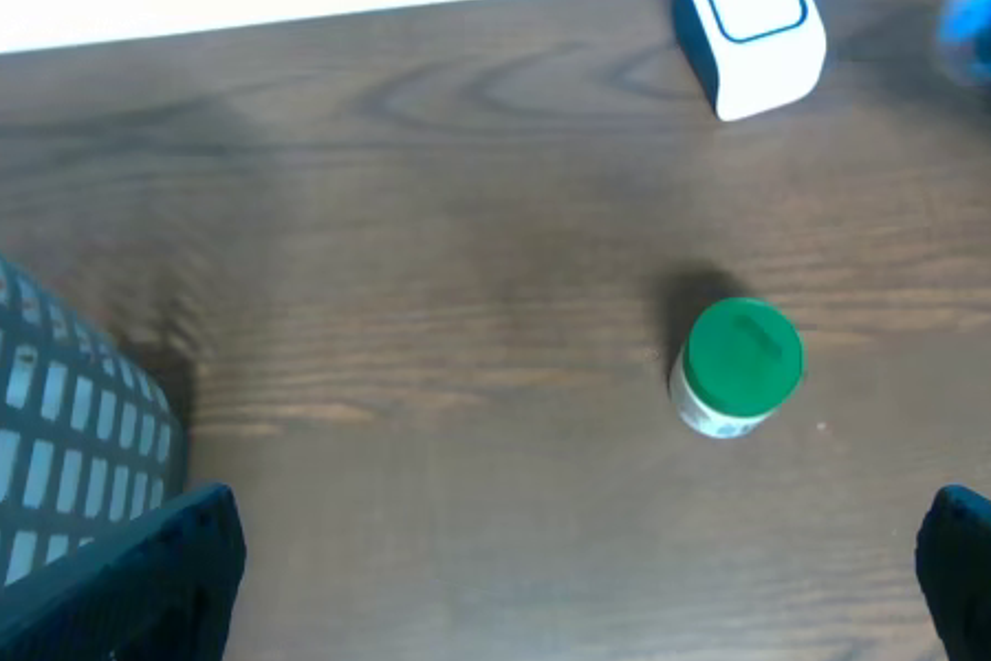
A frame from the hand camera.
- Give me the range from the camera to the basket at 25,435. Give it in inches. Tell me briefly.
- Close to 11.3in.
- Which way, and how far, should the hand shift sideways to be centered on the basket at 25,435? Give it in inches. Tell me briefly.
- 8.8in to the left.
